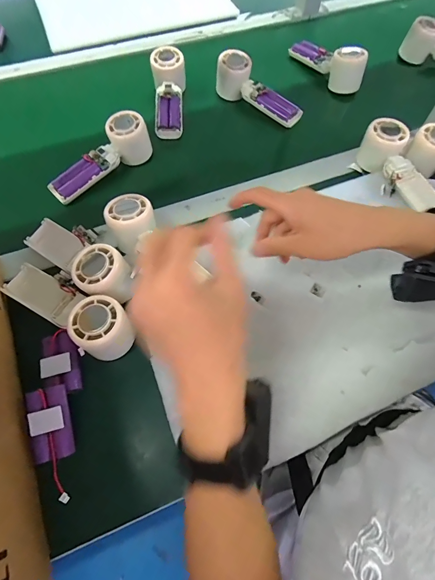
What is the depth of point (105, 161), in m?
0.446
